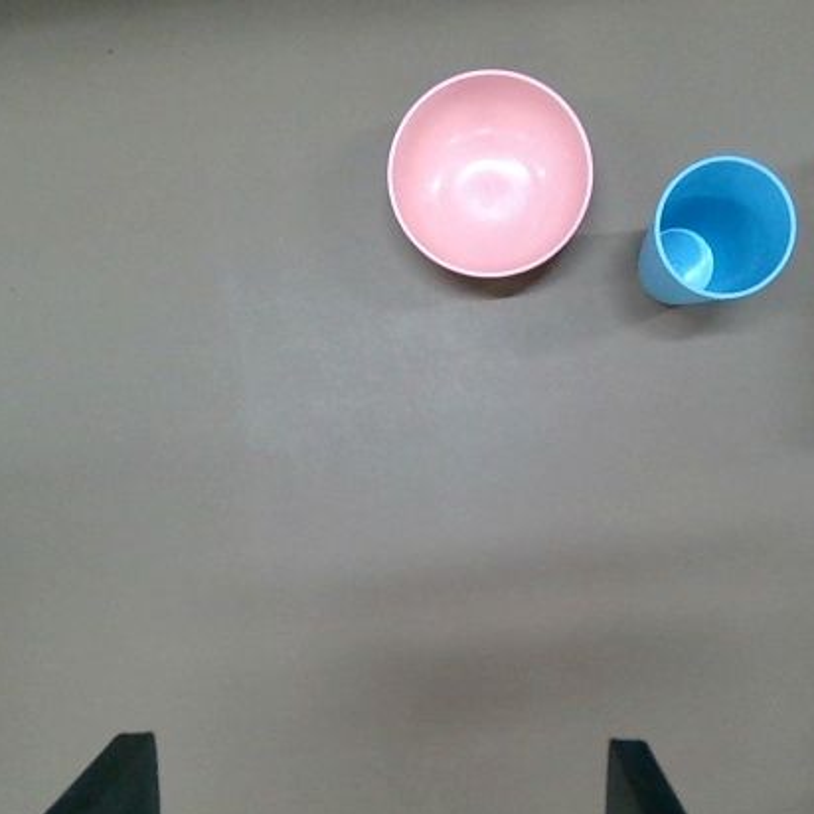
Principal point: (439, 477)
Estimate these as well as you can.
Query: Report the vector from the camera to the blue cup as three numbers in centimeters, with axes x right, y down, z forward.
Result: [19.7, -17.0, 52.6]
